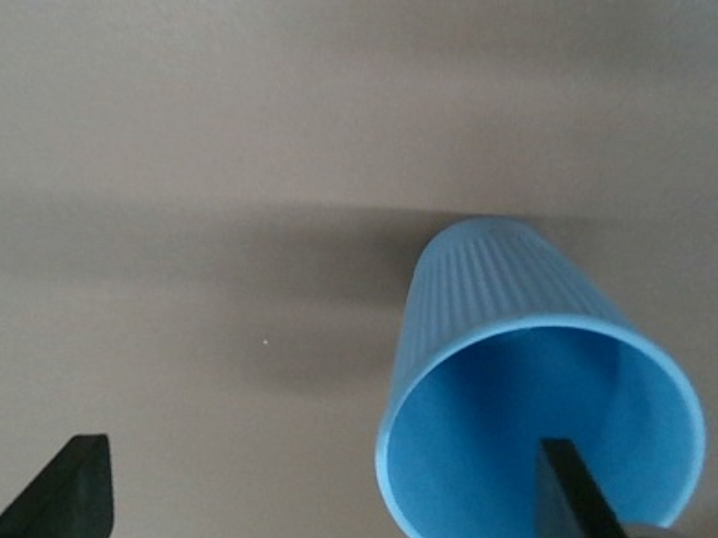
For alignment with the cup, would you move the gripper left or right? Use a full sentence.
Relative to my fingers, the cup is on my right.

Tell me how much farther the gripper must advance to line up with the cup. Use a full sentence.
The forward distance from the fingertips along the approach axis to the cup is 11.1 centimeters.

